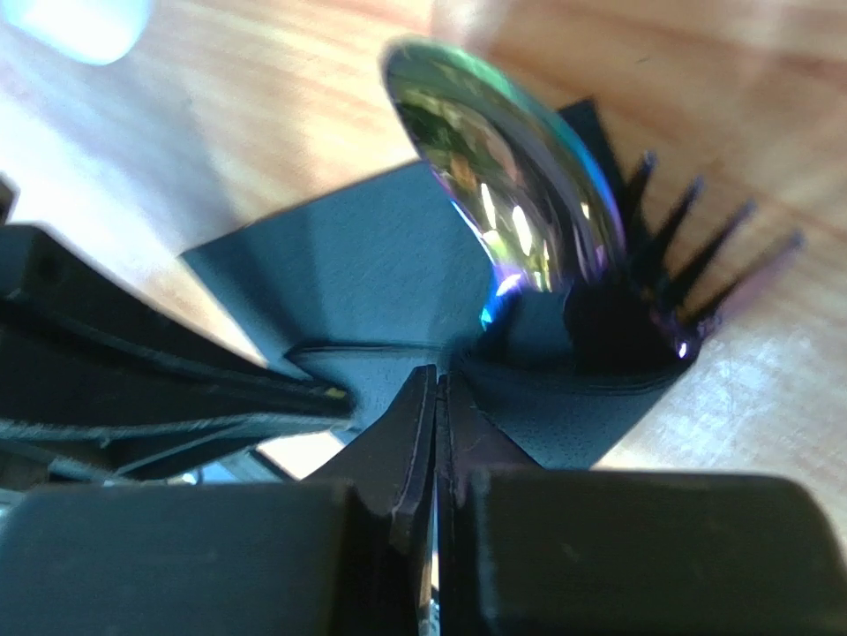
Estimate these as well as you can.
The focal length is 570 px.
### What's the distance from my viewpoint to the iridescent spoon bowl at x=501, y=186?
A) 3 cm
B) 10 cm
C) 6 cm
B

### Along its longest axis, how long is the iridescent spoon bowl at x=501, y=186?
A) 10 cm
B) 5 cm
C) 46 cm
D) 21 cm
B

